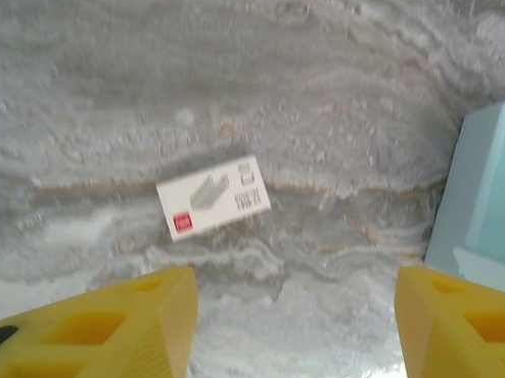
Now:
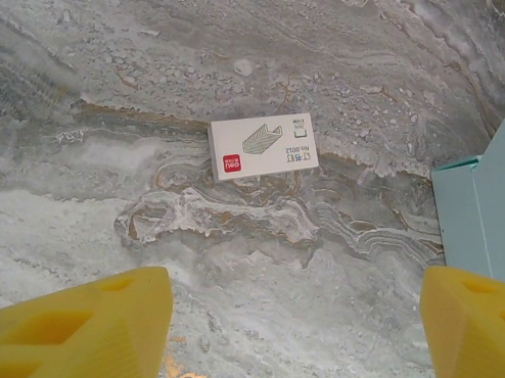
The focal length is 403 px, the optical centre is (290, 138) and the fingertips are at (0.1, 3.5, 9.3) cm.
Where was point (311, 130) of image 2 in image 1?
[258, 171]
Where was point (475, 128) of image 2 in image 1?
[441, 125]
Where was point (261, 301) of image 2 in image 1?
[237, 340]
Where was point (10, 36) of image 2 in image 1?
out of view
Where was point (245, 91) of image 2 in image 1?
[191, 141]
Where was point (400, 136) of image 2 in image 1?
[358, 152]
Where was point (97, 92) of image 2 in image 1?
[47, 174]
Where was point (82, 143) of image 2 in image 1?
[42, 226]
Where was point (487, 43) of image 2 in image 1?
[447, 29]
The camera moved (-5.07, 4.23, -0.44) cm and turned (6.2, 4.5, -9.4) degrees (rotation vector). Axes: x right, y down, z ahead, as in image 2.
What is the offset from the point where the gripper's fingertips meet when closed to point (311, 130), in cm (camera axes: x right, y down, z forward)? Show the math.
Match in image 1: (258, 171)
Lens distortion: small
With the camera's turn undone = (258, 171) rotated by (-6.2, -4.5, 9.4) degrees = (217, 207)
Shift in x = 217 - 311 = -94 px
Pixels from centre = 217 - 290 = -73 px
Depth = (focal length · move right - pixels from centre · move ahead) / shift = (403 · (-5.07) - (-73) · (-0.44)) / (-94) = (-2043.21 - 32.12) / (-94) = -2075.33 / (-94) = 22.1 cm
Right of the camera = (x - centre x) · depth / focal length = (311 - 290) · 22.1 / 403 = 1.2 cm
Down from the camera = (y - centre y) · depth / focal length = (130 - 138) · 22.1 / 403 = -0.4 cm
From the fingertips = (right, down, depth) - fingertips = (1.2, -0.4, 22.1) - (0.1, 3.5, 9.3) = (1.1, -3.9, 12.8) cm
Between the fingers? no
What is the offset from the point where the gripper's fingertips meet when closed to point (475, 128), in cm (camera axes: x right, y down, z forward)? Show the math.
Match in image 1: (441, 125)
Lens distortion: small
With the camera's turn undone = (441, 125) rotated by (-6.2, -4.5, 9.4) degrees = (403, 190)
Shift in x = 403 - 475 = -72 px
Pixels from centre = 403 - 290 = 113 px
Depth = (focal length · move right - pixels from centre · move ahead) / shift = (403 · (-5.07) - 113 · (-0.44)) / (-72) = (-2043.21 - (-49.72)) / (-72) = -1993.49 / (-72) = 27.7 cm
Right of the camera = (x - centre x) · depth / focal length = (475 - 290) · 27.7 / 403 = 12.7 cm
Down from the camera = (y - centre y) · depth / focal length = (128 - 138) · 27.7 / 403 = -0.7 cm
From the fingertips = (right, down, depth) - fingertips = (12.7, -0.7, 27.7) - (0.1, 3.5, 9.3) = (12.6, -4.2, 18.4) cm
Between the fingers? no
